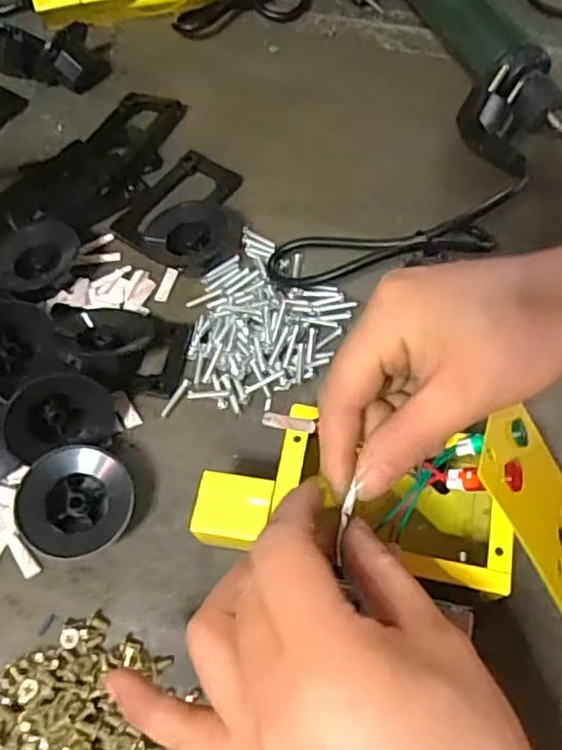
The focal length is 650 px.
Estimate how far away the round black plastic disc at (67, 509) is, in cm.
29.3
